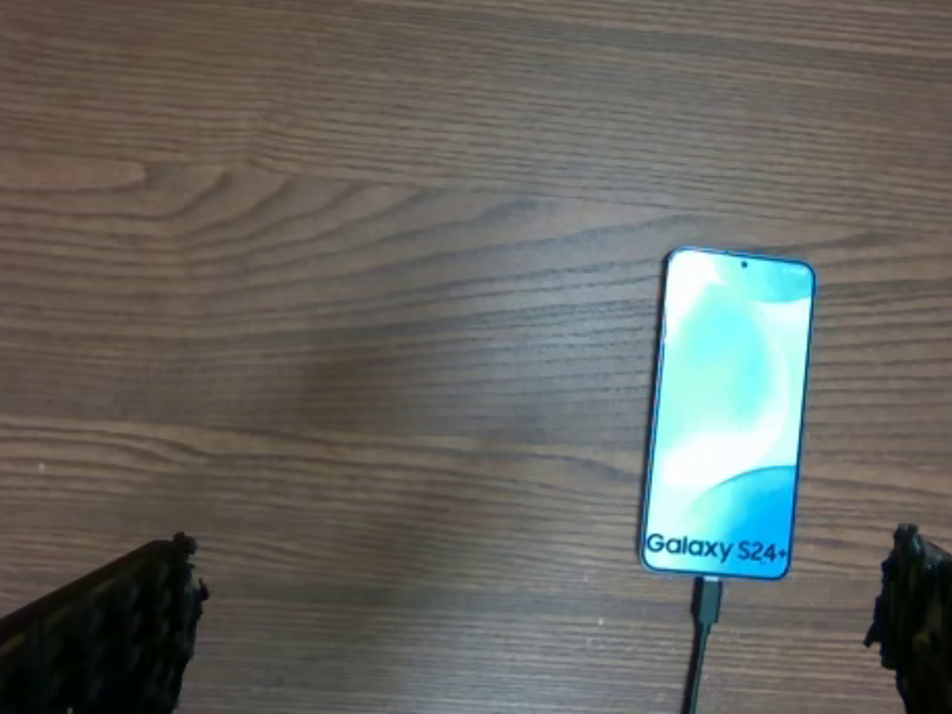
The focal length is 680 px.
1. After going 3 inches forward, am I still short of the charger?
yep
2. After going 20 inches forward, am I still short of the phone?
nope
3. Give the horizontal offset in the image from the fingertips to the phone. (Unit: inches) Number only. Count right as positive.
4.2
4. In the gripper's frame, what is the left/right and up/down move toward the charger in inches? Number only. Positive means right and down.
(3.6, 7.5)
